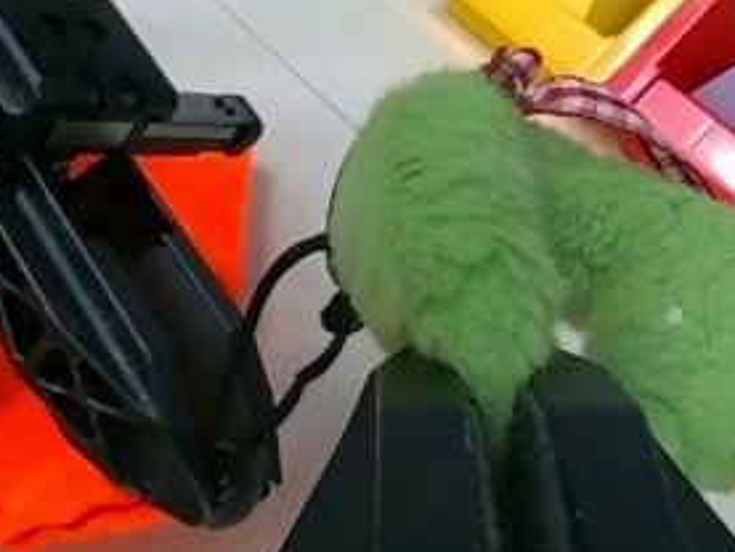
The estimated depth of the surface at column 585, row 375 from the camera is 9 cm.
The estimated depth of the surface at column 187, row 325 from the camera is 20 cm.
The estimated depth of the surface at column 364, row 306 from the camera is 10 cm.
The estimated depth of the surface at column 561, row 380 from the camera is 9 cm.
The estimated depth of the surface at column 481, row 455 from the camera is 8 cm.
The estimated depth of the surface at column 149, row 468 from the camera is 18 cm.
